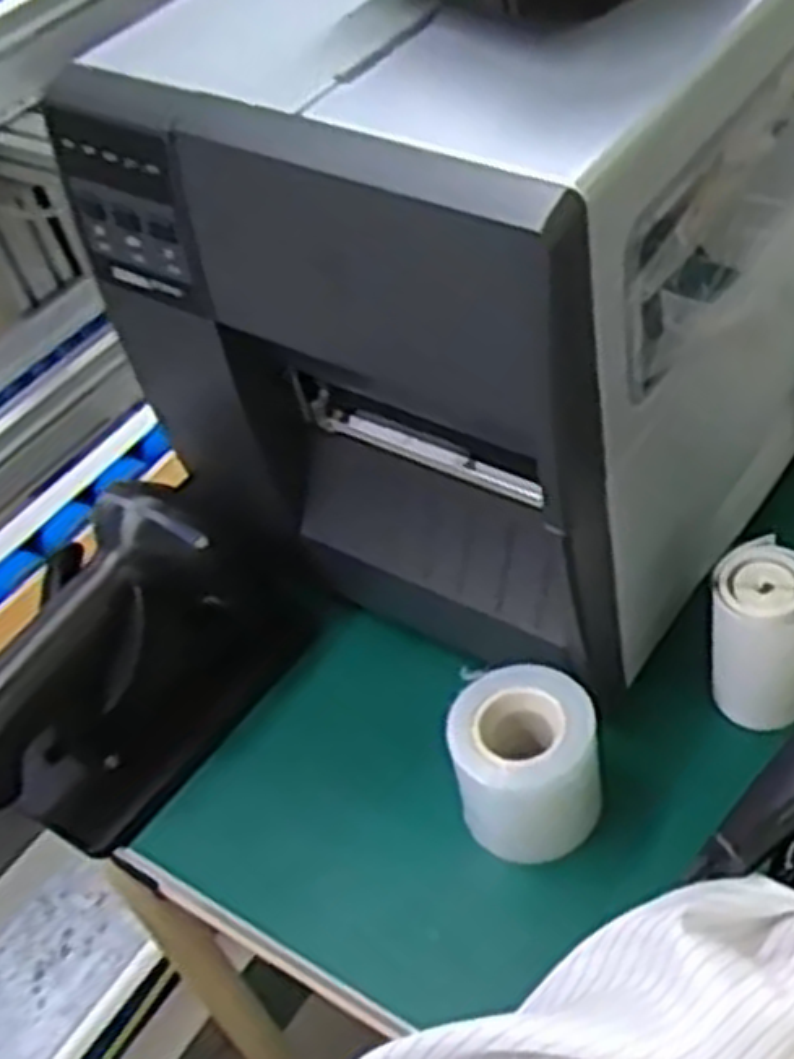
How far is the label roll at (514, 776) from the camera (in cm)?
51.2
